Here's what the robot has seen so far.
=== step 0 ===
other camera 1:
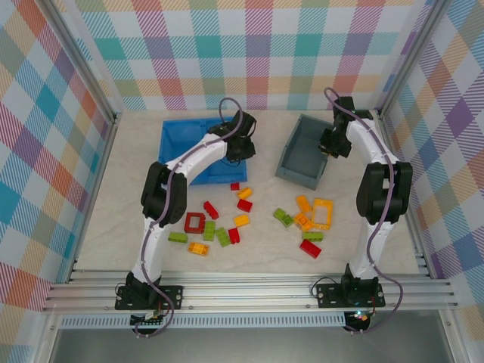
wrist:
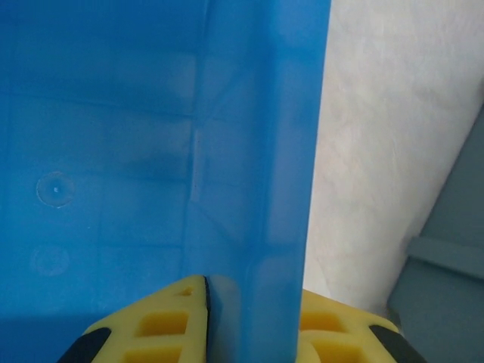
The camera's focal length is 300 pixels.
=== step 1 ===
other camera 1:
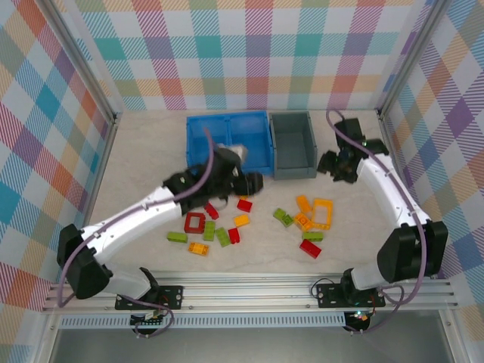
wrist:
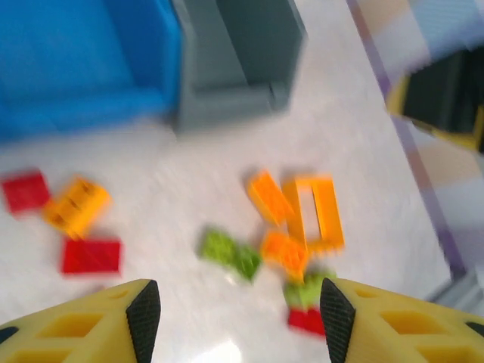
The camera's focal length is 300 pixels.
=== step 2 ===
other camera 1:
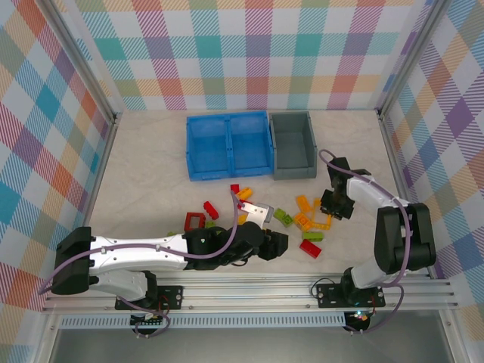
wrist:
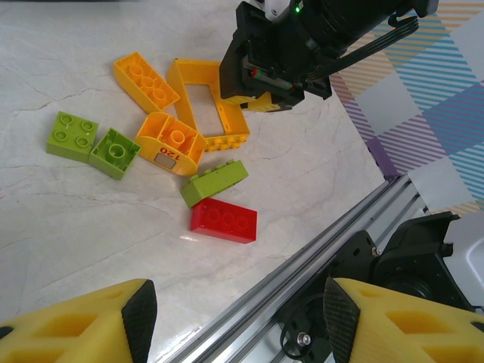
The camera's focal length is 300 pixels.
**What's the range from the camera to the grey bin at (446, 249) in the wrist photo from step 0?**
17.4 cm

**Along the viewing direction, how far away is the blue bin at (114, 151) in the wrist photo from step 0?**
13.8 cm

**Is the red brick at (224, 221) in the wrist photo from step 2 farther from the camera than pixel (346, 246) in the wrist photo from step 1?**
no

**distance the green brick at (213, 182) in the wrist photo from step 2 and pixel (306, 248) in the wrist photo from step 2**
15.4 cm

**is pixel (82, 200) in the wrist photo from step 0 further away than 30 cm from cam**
no

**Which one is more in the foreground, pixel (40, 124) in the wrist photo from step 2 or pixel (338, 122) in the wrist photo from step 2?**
pixel (40, 124) in the wrist photo from step 2

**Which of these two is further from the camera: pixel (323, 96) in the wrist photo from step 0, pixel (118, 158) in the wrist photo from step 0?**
pixel (323, 96) in the wrist photo from step 0

